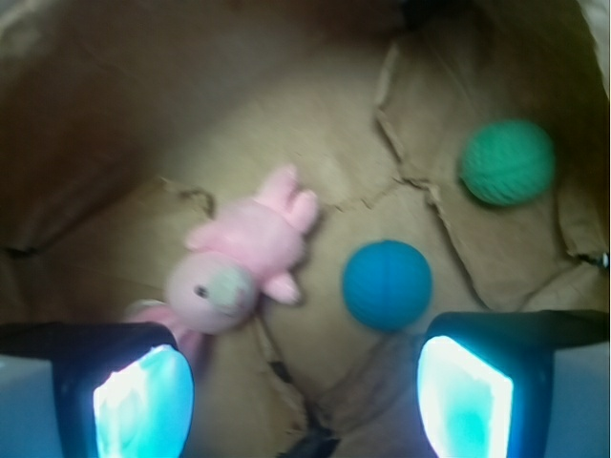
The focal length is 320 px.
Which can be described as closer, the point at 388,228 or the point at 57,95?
the point at 57,95

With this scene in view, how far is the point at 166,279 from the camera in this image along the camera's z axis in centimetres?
15.4

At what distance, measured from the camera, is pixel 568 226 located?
0.146m

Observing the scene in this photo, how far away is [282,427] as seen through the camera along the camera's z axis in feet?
0.481

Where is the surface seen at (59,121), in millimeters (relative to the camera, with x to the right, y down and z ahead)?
(-97, -47, 125)

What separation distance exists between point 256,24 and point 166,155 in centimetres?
7.6

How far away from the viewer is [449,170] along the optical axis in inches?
6.24

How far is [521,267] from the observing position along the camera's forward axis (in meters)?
0.153

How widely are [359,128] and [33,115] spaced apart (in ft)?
0.479

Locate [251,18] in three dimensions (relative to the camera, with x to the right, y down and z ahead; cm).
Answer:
(-1.8, -9.8, 13.8)

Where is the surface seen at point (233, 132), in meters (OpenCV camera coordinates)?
(-0.030, -0.053, 0.163)

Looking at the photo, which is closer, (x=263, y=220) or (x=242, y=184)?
(x=263, y=220)

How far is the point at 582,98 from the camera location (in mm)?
119

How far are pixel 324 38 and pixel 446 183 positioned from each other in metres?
0.098

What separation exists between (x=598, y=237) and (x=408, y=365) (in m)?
0.109

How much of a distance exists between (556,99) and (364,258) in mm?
117

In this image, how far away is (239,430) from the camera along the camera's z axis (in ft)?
0.483

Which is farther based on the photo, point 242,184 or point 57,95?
point 242,184

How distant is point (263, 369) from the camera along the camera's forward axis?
0.148 metres

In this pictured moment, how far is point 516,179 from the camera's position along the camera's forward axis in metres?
0.130

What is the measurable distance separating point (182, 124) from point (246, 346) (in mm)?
114
